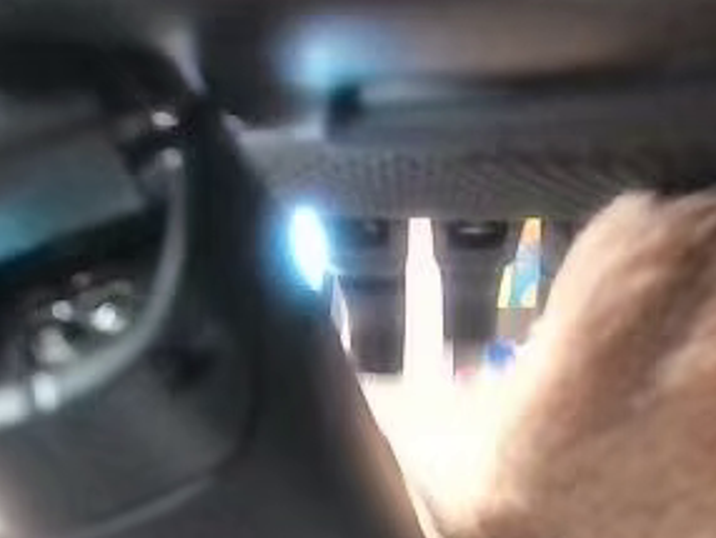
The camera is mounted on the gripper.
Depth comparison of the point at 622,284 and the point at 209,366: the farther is the point at 622,284.
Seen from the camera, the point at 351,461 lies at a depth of 3 inches.
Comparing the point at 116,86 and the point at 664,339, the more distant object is the point at 664,339.
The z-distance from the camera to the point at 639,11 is 2 inches.
